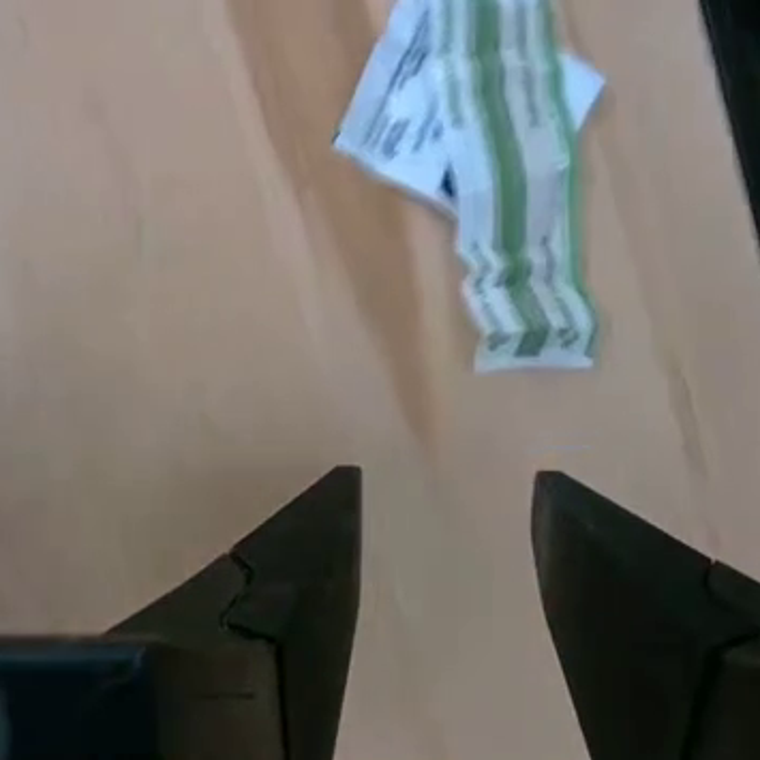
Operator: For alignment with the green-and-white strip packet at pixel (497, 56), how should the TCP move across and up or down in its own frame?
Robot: Right 1.2 centimeters, then up 7.2 centimeters.
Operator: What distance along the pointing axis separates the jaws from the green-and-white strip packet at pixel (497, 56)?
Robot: 6.8 centimeters.
